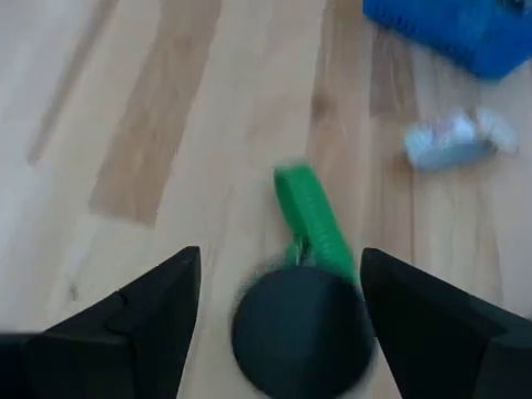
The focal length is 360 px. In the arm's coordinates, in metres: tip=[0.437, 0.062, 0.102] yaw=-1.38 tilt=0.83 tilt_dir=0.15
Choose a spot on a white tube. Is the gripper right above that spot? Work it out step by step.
White tube: at (457, 140)
Where the gripper would land: (278, 271)
Error right in the picture: about 0.120 m
Error up in the picture: about 0.101 m
Picture right, in the arm's axes = (cos(yaw), sin(yaw)) = (cos(-1.38), sin(-1.38)) = (0.190, -0.982)
Picture up, in the arm's axes = (-sin(yaw), cos(yaw)) = (0.982, 0.190)
Move = error right * picture right + error up * picture up = 0.120 * (0.190, -0.982) + 0.101 * (0.982, 0.190) = (0.122, -0.099) m
Goal = tip + move = (0.437, 0.062) + (0.122, -0.099) = (0.559, -0.037) m
Distance to move = sqrt(0.122^2 + (-0.099)^2) = 0.157 m
Lined up (within 0.02 m)? 0.157 >= 0.02, so no
